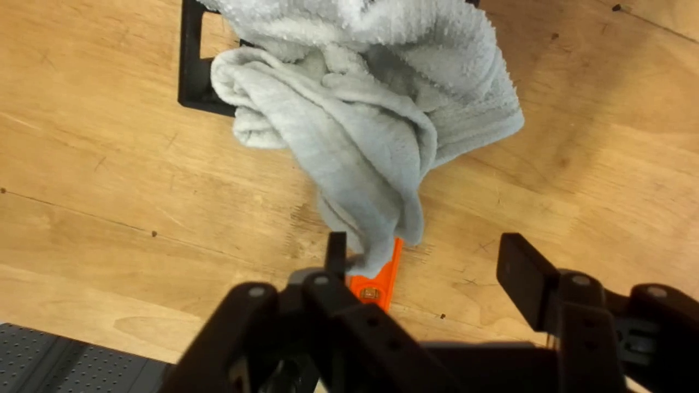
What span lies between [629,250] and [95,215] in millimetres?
502

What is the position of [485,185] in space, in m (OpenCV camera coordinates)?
(0.120, -0.012, 0.358)

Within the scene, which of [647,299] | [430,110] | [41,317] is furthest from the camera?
[41,317]

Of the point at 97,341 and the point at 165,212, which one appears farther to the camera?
the point at 97,341

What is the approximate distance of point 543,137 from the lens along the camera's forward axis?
0.342 m

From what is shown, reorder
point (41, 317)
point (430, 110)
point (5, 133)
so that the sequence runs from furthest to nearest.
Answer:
point (41, 317), point (5, 133), point (430, 110)

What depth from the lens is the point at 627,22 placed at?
0.308 meters

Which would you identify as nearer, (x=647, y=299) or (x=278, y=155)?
(x=647, y=299)

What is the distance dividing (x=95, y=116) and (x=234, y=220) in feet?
0.469

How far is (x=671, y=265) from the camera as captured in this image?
1.274 feet

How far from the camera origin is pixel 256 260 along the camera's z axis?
38.6 cm

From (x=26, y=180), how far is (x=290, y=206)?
234 millimetres

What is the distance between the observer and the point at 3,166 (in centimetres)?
35.2

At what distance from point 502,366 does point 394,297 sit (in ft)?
1.048

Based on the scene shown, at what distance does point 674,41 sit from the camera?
1.027 ft

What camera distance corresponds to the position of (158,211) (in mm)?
367

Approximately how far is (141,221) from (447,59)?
316 mm

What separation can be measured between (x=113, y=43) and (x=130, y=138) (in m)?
0.075

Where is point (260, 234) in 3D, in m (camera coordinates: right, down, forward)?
(-0.085, 0.033, 0.376)

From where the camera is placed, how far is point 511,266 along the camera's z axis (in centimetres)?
15.4

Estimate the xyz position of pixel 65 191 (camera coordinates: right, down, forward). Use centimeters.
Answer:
(-25.7, -0.7, 36.0)

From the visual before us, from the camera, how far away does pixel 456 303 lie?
405mm

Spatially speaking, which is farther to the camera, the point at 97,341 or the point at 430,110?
the point at 97,341
